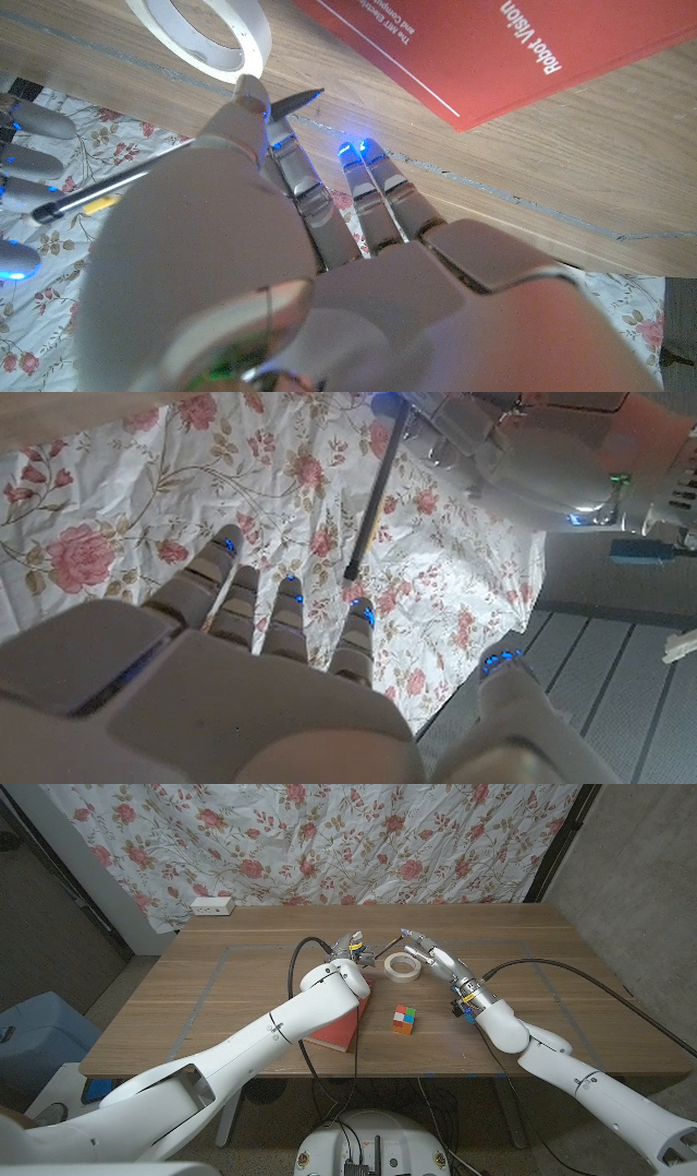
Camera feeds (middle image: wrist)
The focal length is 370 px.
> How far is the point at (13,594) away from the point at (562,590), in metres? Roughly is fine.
2.43 metres
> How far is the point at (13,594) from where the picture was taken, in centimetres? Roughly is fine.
44 centimetres
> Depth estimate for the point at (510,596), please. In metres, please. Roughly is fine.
1.16 metres
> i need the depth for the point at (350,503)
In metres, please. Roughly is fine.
0.73 metres
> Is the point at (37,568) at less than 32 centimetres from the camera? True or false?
False
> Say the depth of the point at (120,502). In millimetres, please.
508 millimetres
